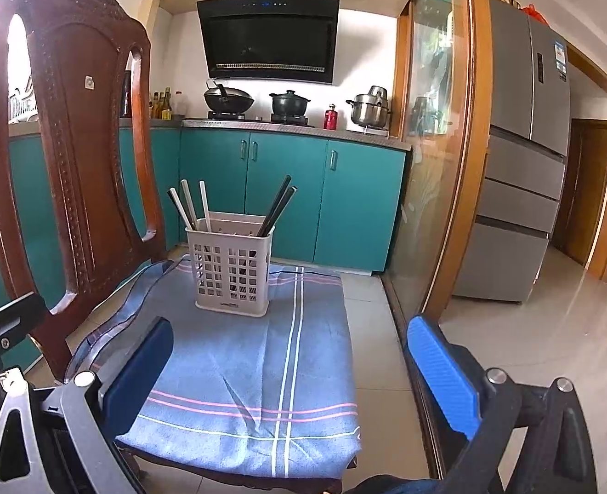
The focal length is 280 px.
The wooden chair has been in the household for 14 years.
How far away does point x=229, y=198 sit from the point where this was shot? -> 1.566 metres
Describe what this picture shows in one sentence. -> A gripper with blue pads is open in front of a wooden chair whose seat is covered with a blue striped cloth and holds a plastic basket of black and white sticks, with a kitchen behind it.
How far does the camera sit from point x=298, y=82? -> 1.739 metres
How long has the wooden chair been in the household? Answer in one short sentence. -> The wooden chair has been in the household for 14 years.
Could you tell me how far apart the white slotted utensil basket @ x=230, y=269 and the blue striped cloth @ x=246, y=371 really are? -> 0.177 metres
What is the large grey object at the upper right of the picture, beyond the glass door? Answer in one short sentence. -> It is a refrigerator.
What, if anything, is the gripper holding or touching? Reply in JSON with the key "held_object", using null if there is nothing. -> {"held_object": null}
